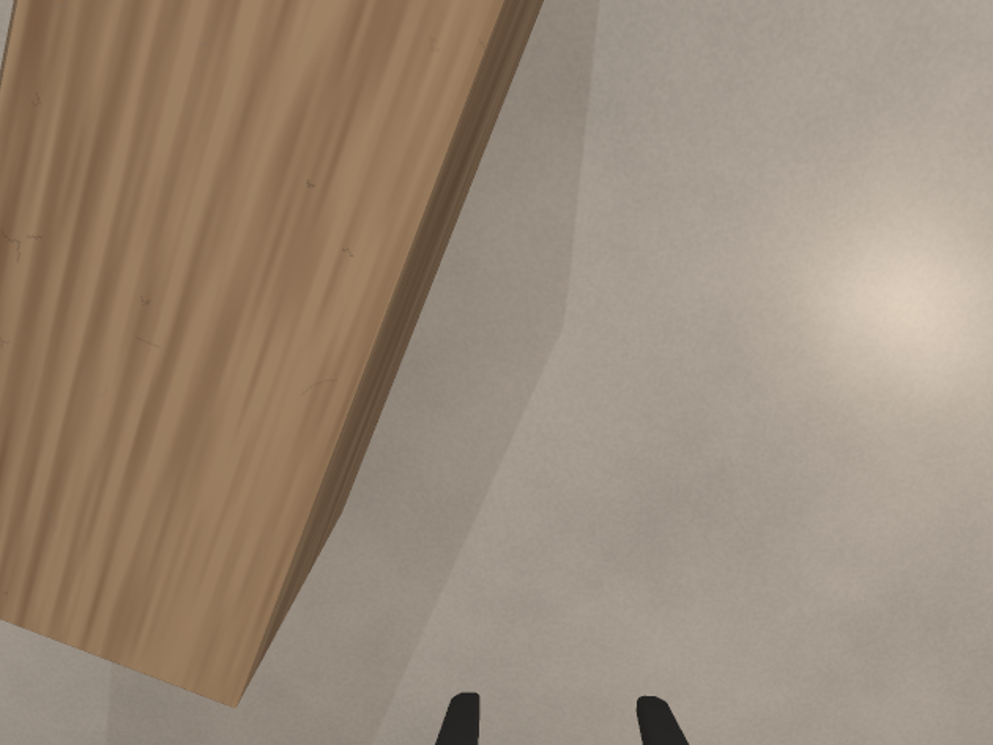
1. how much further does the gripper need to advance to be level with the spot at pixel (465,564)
approximately 2.0 cm
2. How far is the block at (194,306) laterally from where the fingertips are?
left 3.9 cm
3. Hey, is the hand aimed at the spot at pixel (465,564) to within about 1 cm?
nope
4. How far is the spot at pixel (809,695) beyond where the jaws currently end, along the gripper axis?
approximately 1.6 cm
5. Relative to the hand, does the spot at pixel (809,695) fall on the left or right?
right
